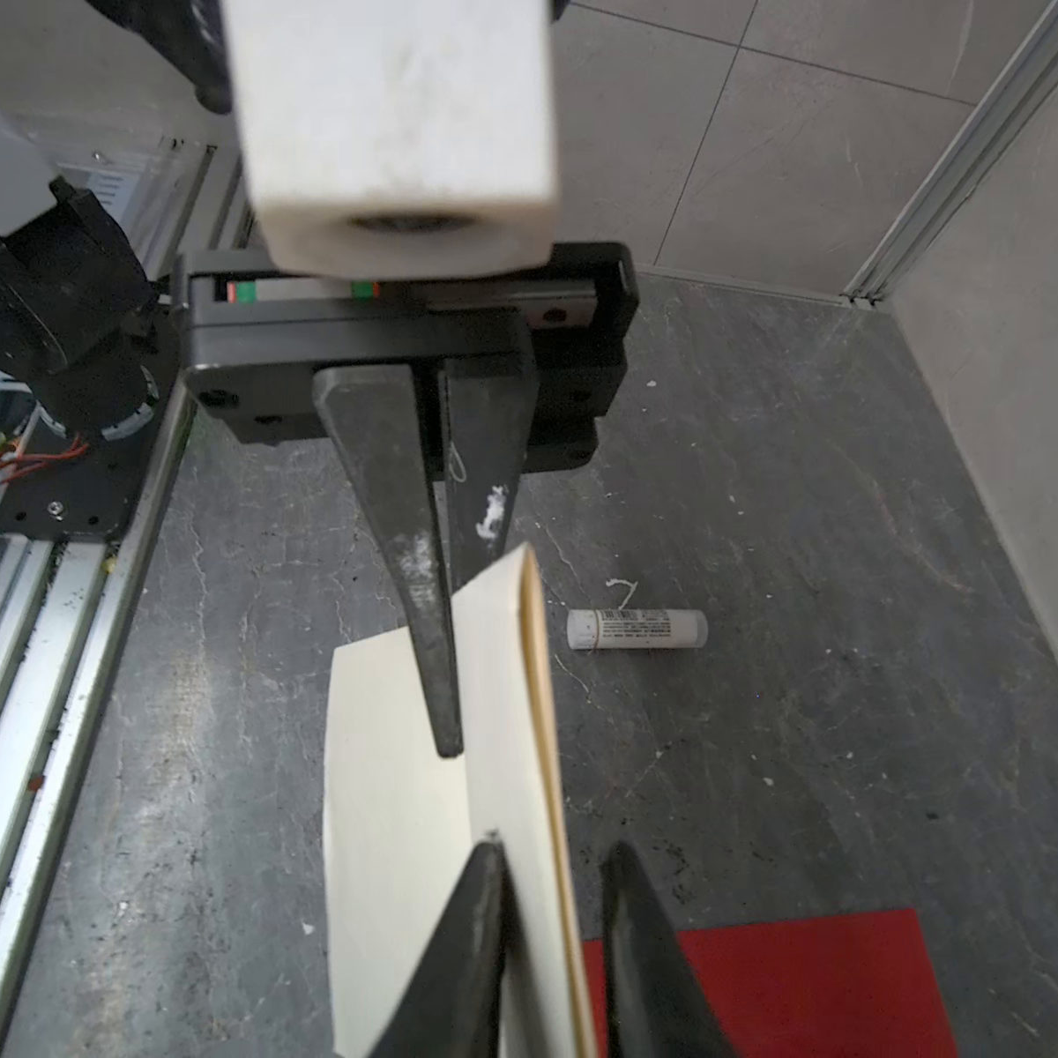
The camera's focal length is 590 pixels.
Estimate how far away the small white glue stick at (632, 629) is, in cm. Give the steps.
Actual size ≈ 10.2 cm
Edges: (565, 630), (707, 628)
Size in the image = √((707 − 565)² + (630 − 628)²) = 142 px
Distance = focal length × actual size ÷ size in the image = 590 × 10.2 ÷ 142 = 42.4 cm
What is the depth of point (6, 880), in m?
0.30
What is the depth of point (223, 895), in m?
0.31
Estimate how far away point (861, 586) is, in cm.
49.7
